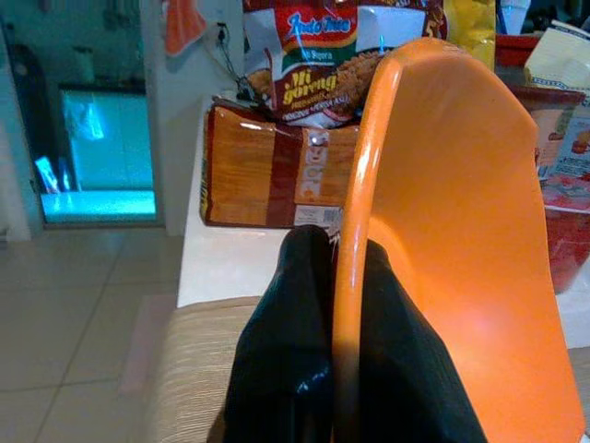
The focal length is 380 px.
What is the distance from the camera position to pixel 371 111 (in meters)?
0.071

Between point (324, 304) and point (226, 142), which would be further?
point (226, 142)

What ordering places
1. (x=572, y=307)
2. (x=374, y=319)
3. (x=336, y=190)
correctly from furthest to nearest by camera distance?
(x=336, y=190), (x=572, y=307), (x=374, y=319)

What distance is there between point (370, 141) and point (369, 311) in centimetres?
3.0

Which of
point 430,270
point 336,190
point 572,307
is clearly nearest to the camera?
point 430,270

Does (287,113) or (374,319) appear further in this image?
(287,113)

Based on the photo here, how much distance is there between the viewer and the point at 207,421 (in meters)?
0.178

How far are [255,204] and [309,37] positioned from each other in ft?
0.532

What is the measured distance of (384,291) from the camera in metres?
0.068

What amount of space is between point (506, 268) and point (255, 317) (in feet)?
0.581

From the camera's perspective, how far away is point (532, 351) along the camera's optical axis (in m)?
0.193

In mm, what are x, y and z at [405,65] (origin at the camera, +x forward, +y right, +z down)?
(84, 24, -35)

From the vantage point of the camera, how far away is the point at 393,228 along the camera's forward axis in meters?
0.176

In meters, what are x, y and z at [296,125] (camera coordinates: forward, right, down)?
(0.356, -0.003, -0.090)

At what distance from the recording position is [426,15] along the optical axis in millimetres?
331

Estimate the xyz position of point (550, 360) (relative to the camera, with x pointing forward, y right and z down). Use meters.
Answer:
(0.191, 0.129, 0.072)

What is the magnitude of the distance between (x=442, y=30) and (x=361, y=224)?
0.360 meters

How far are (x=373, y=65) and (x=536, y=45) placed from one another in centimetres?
21.2

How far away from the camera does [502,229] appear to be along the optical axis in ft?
0.638

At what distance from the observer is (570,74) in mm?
377

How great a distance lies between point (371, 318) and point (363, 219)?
1.7 centimetres

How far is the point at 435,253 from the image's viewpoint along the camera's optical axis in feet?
0.623
